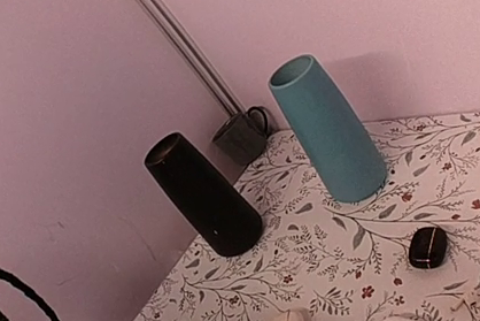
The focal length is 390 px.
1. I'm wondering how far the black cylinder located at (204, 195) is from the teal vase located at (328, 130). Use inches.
Approximately 8.1 inches.
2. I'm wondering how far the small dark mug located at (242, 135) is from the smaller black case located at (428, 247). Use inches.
Approximately 19.7 inches.
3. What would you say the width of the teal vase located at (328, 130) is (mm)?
Approximately 85 millimetres.
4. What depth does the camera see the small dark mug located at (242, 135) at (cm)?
Approximately 82.4 centimetres.
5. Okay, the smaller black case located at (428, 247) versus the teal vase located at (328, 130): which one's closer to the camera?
The smaller black case.
